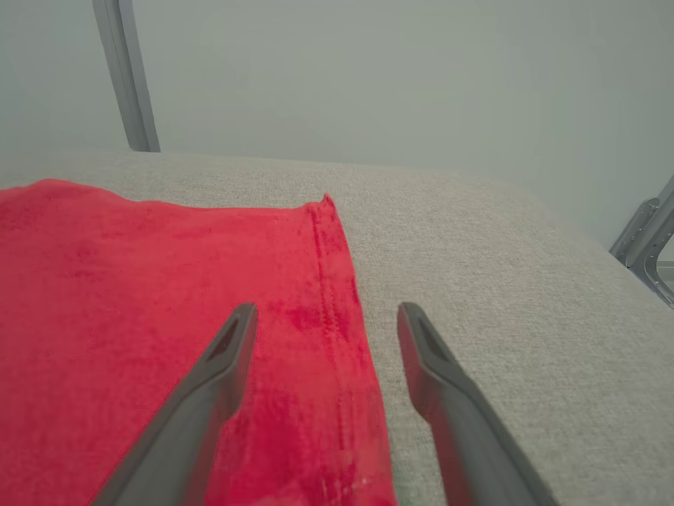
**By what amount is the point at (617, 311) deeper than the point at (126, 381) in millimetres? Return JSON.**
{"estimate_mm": 86}

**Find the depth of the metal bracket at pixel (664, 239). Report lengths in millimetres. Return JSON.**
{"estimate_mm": 769}

